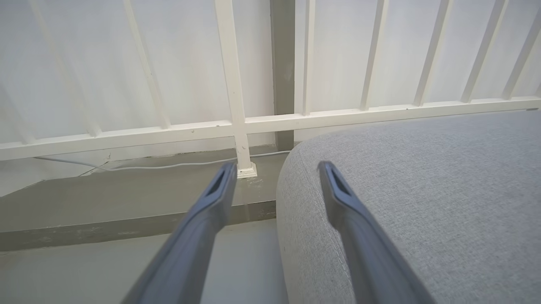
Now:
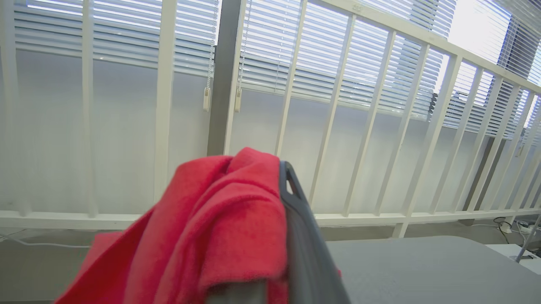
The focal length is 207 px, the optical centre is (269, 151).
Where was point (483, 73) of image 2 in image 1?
out of view
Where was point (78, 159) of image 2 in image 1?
[132, 77]
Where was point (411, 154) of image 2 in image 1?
out of view
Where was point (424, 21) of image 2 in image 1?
out of view
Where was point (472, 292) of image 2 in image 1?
out of view
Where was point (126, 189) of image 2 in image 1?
[189, 106]
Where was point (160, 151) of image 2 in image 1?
[224, 28]
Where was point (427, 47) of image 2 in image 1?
out of view
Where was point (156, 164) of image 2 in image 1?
[222, 47]
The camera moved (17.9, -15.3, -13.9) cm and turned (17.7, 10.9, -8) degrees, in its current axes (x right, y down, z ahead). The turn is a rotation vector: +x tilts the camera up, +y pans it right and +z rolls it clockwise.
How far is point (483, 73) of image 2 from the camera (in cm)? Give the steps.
Same point in image 1: out of view, so can't triangulate
Estimated depth ≈ 99.6 cm
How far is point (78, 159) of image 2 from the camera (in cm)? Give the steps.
Same point in image 1: (132, 77)
Lens distortion: too large to triangulate
Estimated depth ≈ 81.7 cm
